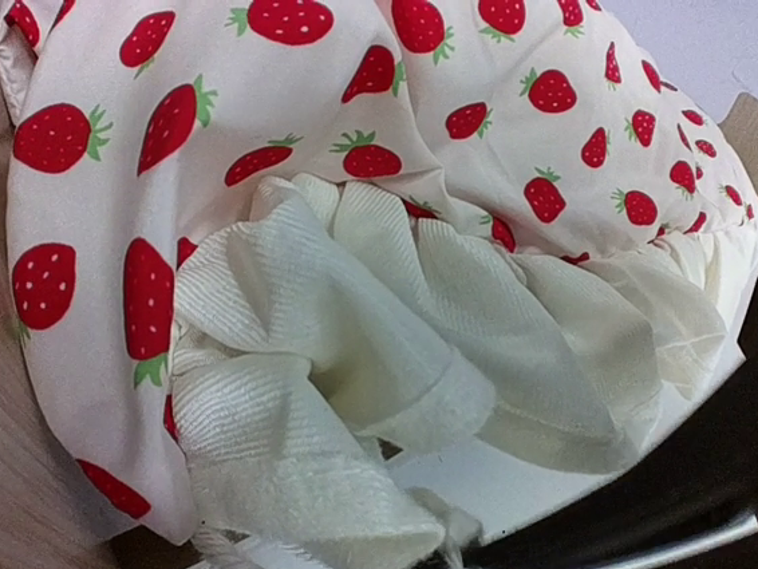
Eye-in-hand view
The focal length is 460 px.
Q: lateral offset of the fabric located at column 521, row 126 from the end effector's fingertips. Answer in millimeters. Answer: Best guess: 38 mm right.
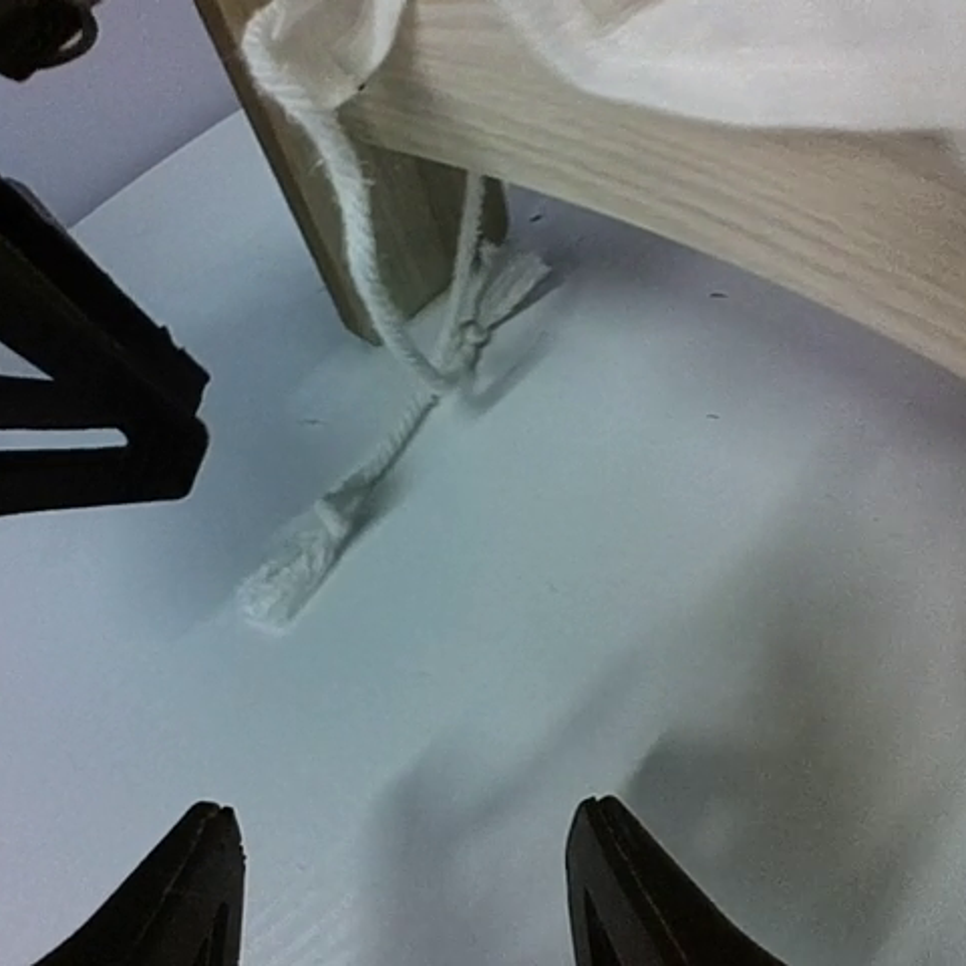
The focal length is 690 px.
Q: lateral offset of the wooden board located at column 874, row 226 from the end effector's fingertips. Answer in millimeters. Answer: Best guess: 68 mm right.
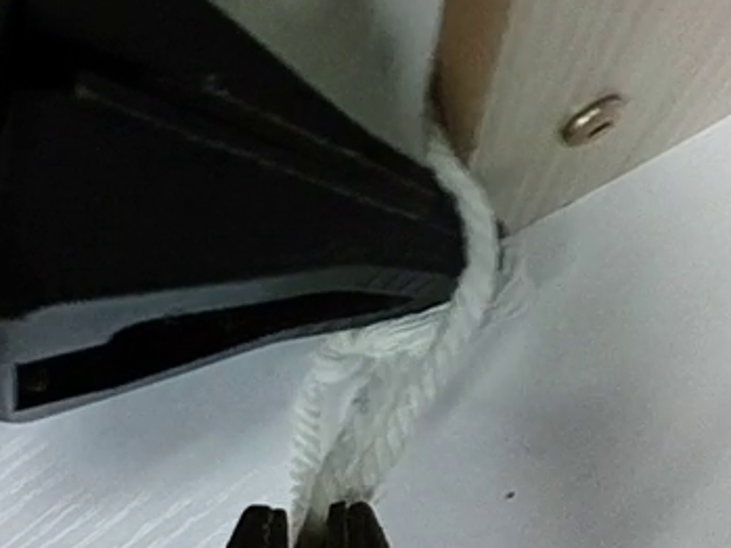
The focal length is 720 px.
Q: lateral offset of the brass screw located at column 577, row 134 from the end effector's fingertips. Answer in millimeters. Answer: Best guess: 45 mm right.
